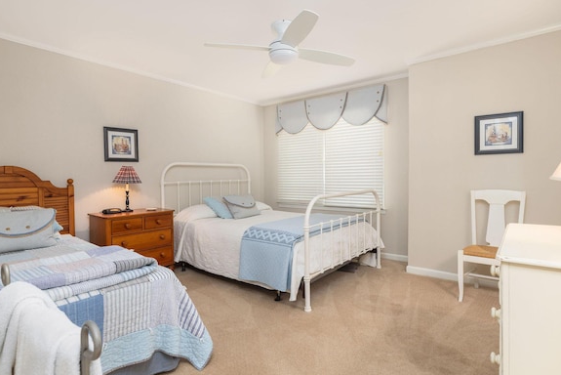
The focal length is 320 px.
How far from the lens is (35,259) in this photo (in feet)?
6.25

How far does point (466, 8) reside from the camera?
240 cm

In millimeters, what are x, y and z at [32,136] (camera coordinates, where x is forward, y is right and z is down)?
(2908, -2302, -476)

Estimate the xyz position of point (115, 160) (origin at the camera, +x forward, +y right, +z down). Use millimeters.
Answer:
(3505, -1838, -299)

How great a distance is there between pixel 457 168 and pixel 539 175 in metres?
0.66

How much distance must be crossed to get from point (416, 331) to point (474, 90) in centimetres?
237

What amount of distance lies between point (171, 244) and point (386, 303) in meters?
2.30

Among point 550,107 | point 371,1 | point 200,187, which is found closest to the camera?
point 371,1

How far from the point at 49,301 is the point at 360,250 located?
307 cm

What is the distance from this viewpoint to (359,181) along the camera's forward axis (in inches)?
174

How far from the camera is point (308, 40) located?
2.88 meters

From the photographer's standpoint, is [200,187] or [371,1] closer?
[371,1]

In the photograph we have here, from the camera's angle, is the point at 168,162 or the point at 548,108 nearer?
the point at 548,108

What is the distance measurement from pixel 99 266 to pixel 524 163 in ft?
11.5

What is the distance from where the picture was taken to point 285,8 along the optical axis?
233cm

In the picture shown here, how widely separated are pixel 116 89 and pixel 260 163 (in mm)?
2494

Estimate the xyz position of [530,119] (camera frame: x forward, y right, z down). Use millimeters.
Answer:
(2928, 2271, -618)

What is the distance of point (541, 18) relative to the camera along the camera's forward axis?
8.58 ft

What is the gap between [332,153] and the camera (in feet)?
15.2

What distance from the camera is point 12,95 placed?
2.78 m

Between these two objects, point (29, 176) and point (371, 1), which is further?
point (29, 176)

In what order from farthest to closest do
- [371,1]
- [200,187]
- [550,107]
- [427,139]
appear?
[200,187] → [427,139] → [550,107] → [371,1]

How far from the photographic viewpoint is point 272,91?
4.62 metres
